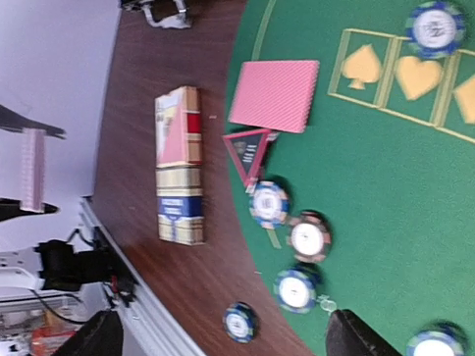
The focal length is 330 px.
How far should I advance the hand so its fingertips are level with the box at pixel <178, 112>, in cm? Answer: 31 centimetres
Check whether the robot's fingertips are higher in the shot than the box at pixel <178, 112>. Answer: no
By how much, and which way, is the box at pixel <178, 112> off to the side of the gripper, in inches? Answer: 2 inches to the left
